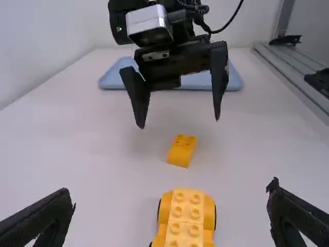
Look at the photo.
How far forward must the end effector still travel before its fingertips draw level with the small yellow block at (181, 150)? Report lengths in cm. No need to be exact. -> 17 centimetres
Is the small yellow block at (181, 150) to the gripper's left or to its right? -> right
